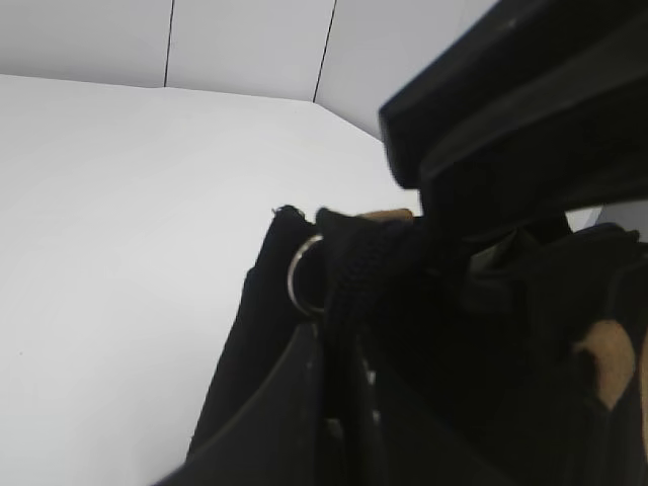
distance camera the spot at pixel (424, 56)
88.1cm

